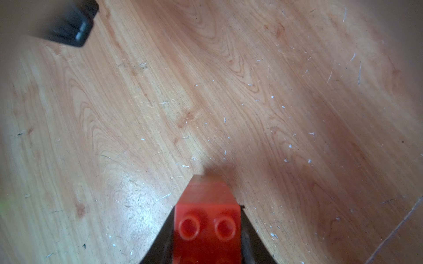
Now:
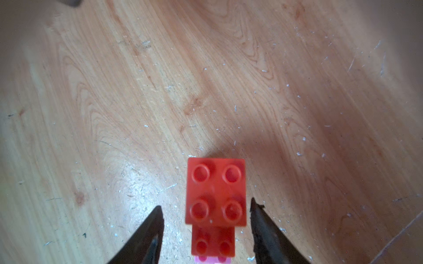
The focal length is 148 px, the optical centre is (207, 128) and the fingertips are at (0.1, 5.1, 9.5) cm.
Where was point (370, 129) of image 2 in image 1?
[352, 134]
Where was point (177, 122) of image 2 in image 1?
[171, 134]
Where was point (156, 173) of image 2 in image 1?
[152, 183]
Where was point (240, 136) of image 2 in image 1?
[229, 146]
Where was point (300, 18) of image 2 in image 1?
[281, 37]
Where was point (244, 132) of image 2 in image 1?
[234, 141]
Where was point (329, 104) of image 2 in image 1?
[311, 112]
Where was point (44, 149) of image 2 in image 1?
[49, 164]
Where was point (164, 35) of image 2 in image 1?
[159, 57]
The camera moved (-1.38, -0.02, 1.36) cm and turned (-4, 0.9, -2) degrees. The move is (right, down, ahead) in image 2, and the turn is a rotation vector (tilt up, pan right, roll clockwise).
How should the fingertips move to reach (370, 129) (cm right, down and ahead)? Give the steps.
Match in image 1: (352, 134)
Lens distortion: small
Corrected for the turn = (352, 134) rotated by (4, -0.9, 2) degrees = (347, 129)
Disparity in x = 347 - 370 = -23 px
Pixels from centre = 347 - 207 = 140 px
Depth = (focal length * move right - pixels from centre * move ahead) / disparity = (148 * (-1.38) - 140 * 1.36) / (-23) = (-204.24 - 190.4) / (-23) = -394.64 / (-23) = 17.2 cm
Right of the camera = (x - centre x) * depth / focal length = (370 - 207) * 17.2 / 148 = 18.9 cm
Down from the camera = (y - centre y) * depth / focal length = (129 - 128) * 17.2 / 148 = 0.1 cm
Offset = (right, down, depth) - fingertips = (18.9, 0.1, 17.2) - (0.1, 5.1, 9.5) = (18.8, -5.0, 7.7) cm
If I closed now, would that point be between the fingertips? no
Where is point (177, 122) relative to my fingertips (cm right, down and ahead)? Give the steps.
Match in image 1: (171, 134)
Lens distortion: small
Corrected for the turn = (171, 134) rotated by (4, -0.9, 2) degrees = (169, 122)
Disparity in x = 169 - 177 = -8 px, too small to triangulate
Estimated depth ~ 18.1 cm
Right of the camera = (x - centre x) * depth / focal length = (177 - 207) * 18.1 / 148 = -3.7 cm
Down from the camera = (y - centre y) * depth / focal length = (122 - 128) * 18.1 / 148 = -0.7 cm
Offset = (right, down, depth) - fingertips = (-3.7, -0.7, 18.1) - (0.1, 5.1, 9.5) = (-3.8, -5.8, 8.6) cm
If I closed now, would that point be between the fingertips? no
